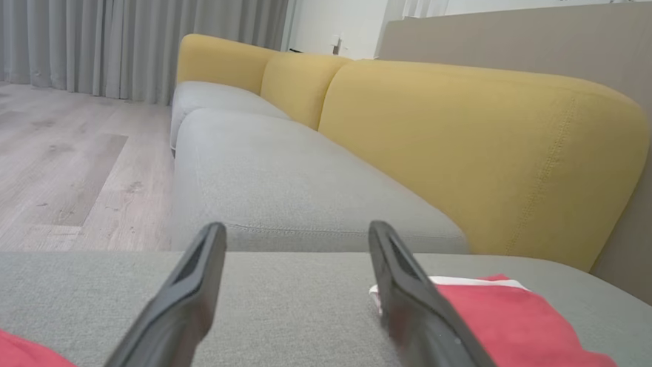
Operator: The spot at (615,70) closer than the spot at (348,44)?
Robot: Yes
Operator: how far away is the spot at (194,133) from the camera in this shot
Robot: About 107.2 centimeters
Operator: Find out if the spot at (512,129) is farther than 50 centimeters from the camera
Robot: Yes
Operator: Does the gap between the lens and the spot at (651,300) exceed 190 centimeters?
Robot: No
